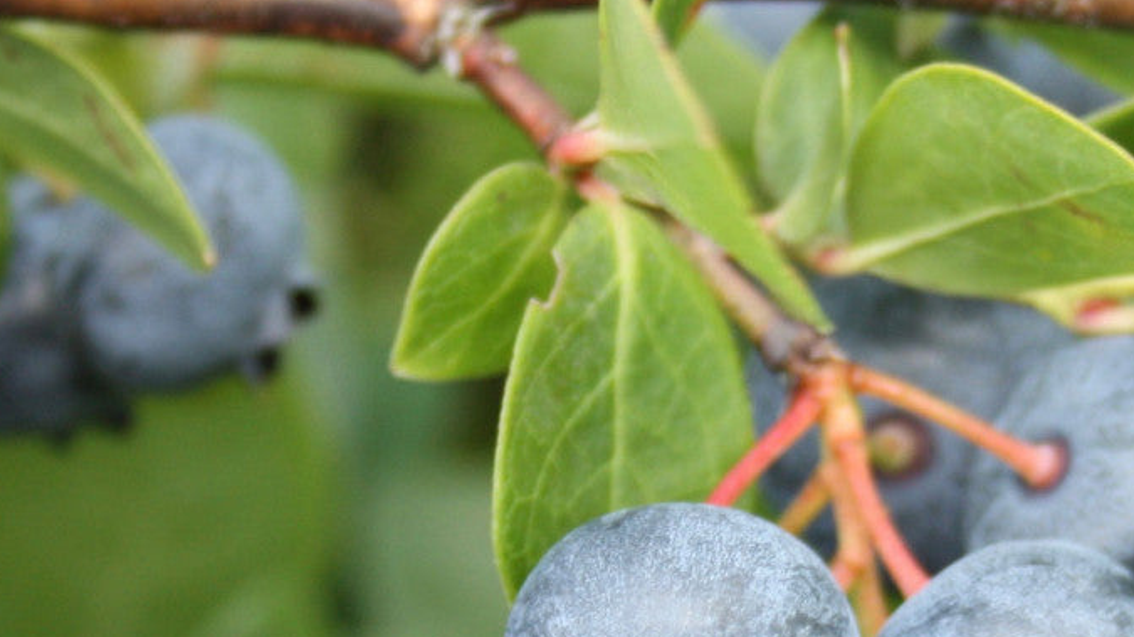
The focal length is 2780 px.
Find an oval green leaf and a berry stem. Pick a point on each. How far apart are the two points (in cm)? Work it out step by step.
Oval green leaf: at (614, 389), depth ≈ 11.3 cm
Berry stem: at (970, 427), depth ≈ 11.8 cm
Gap in the image plane ≈ 1.5 cm
Depth gap = 11.8 − 11.3 = 0.5 cm
Straight-line distance = √(gap in the image plane² + depth gap²) = √(1.5² + 0.5²) = 1.6 cm
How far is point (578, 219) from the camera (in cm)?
11.4
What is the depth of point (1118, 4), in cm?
12.1
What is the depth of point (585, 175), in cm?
11.7
